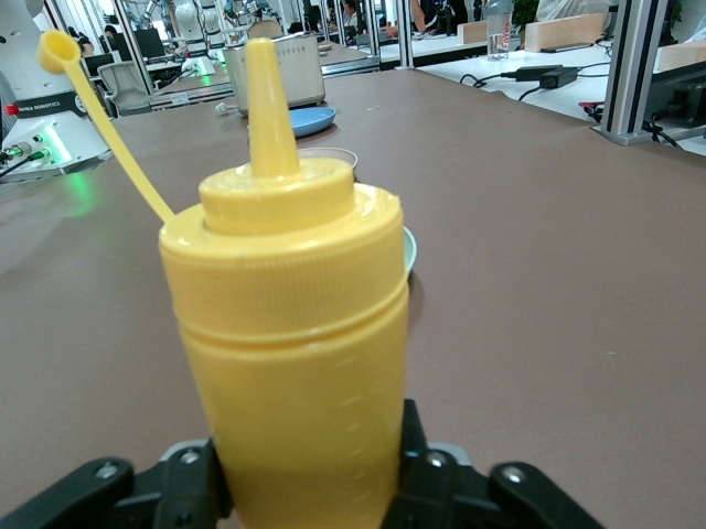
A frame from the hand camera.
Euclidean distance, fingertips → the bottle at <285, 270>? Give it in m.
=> 0.108
